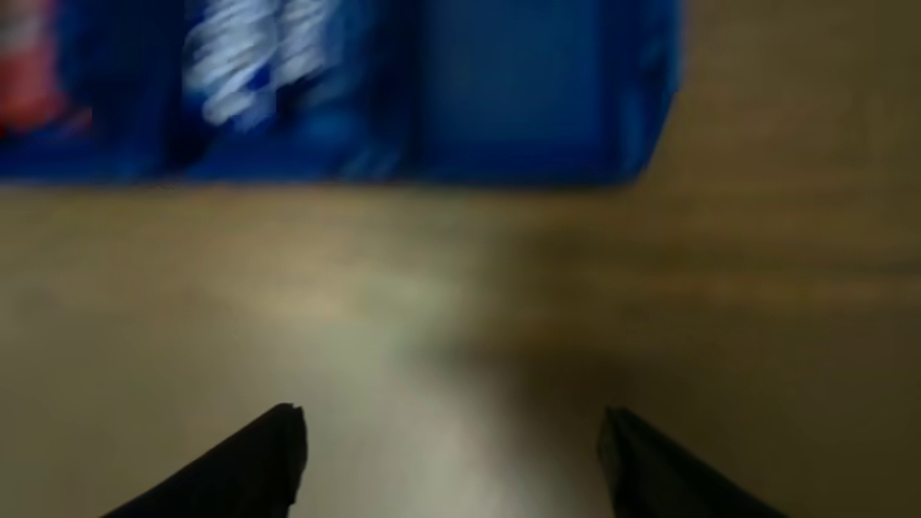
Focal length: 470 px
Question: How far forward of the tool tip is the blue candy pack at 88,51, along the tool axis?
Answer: Around 4.0 inches forward.

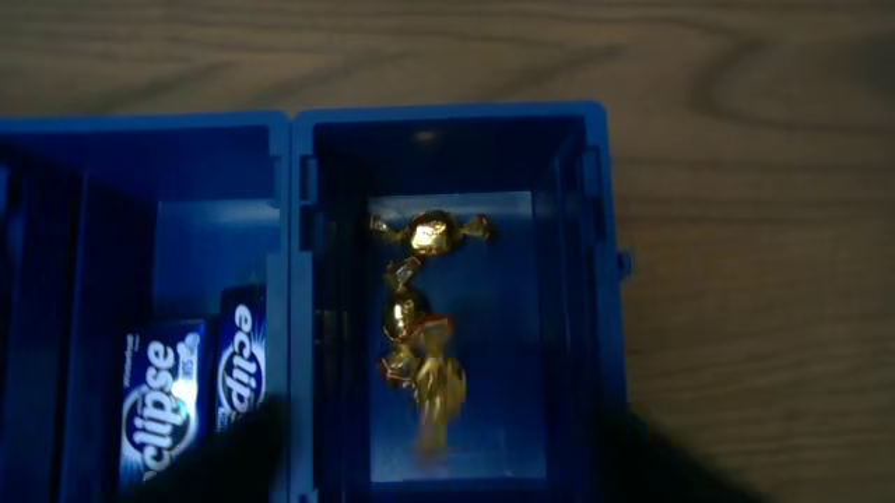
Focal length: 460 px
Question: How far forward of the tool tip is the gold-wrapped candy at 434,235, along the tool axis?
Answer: Around 4.5 inches forward.

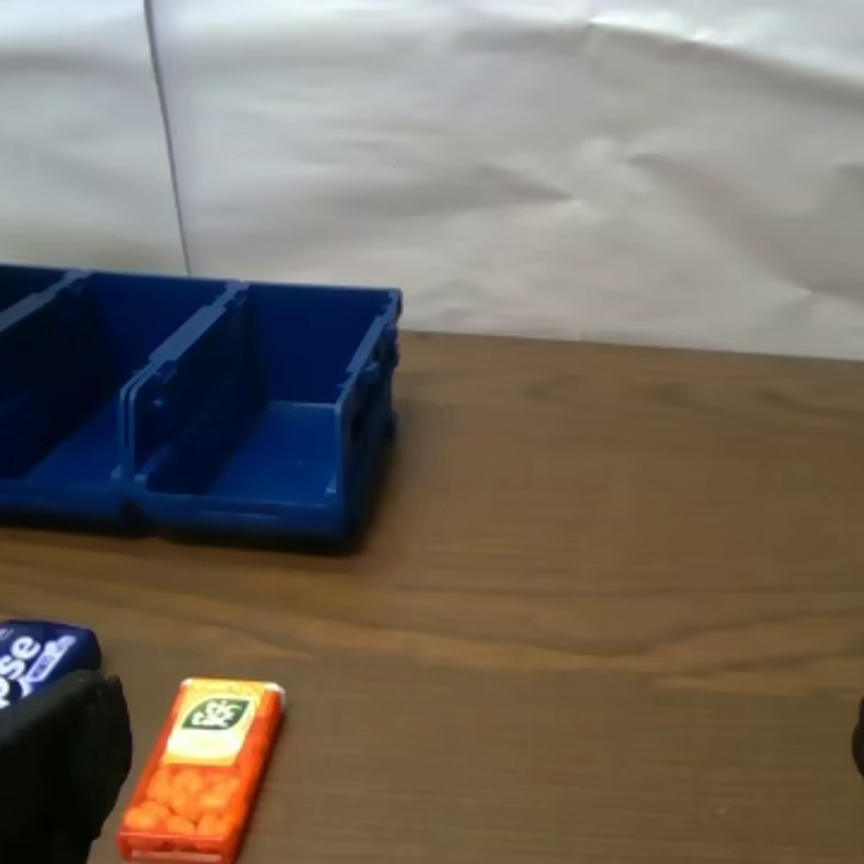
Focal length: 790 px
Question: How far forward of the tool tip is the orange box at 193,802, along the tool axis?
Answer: Around 3.5 inches forward.

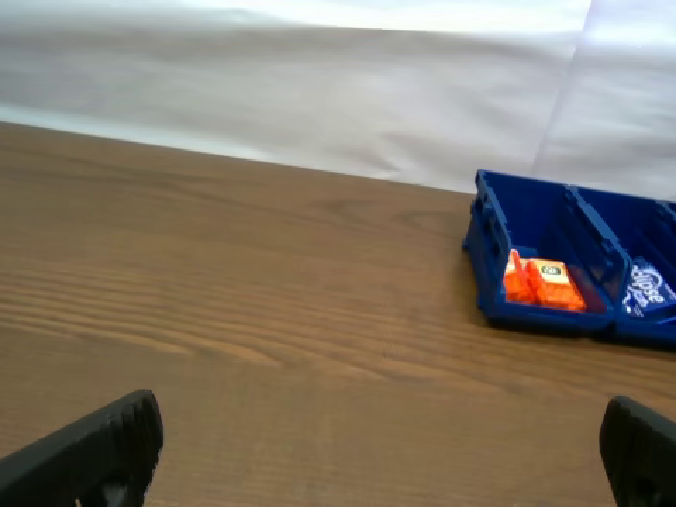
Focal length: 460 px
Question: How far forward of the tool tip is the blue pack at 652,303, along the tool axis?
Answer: Around 10.8 inches forward.

